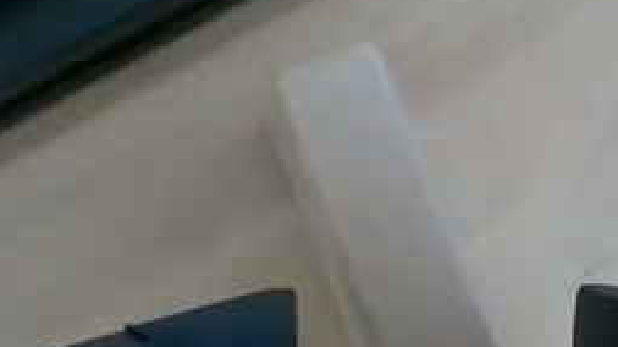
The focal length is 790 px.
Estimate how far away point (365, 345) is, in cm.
12.6
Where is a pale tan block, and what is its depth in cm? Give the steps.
Position in the image: (399, 272)
Opposite edges: (338, 301), (456, 254)
Apparent size = √((456 - 338)² + (301 - 254)²) = 127 px
Physical size ≈ 2.0 cm
Distance = focal length × physical size / apparent size = 790 × 2.0 / 127 = 12.4 cm
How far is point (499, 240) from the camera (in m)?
0.14
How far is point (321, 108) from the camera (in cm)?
12.9
